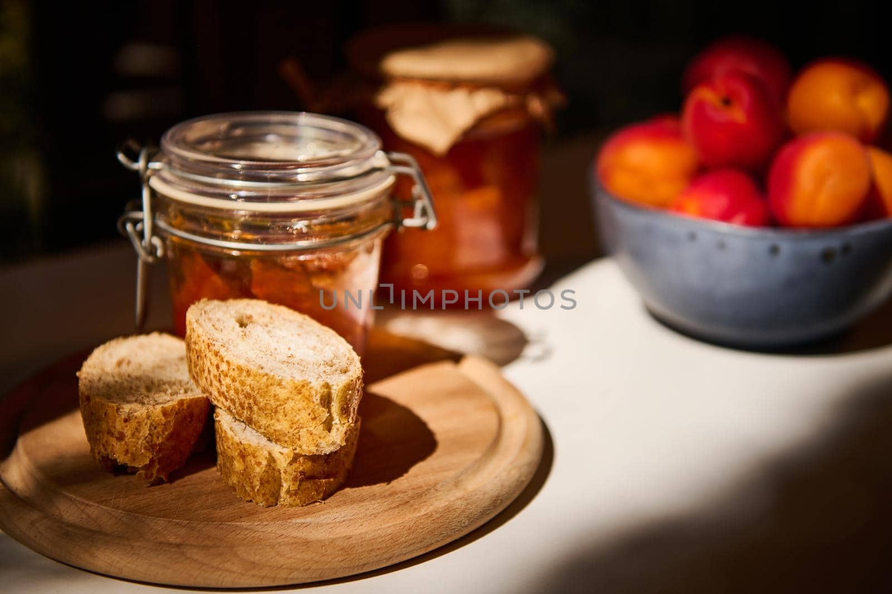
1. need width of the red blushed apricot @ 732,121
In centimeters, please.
~4.9 cm.
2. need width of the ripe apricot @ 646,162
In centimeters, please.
~5.1 cm.
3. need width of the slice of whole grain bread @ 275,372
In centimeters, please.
~4.8 cm.
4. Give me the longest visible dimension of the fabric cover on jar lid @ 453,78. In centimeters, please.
~9.9 cm.
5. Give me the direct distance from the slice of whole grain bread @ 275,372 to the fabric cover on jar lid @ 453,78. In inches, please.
~8.1 in.
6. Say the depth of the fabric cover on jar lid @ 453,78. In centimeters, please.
~65.5 cm.
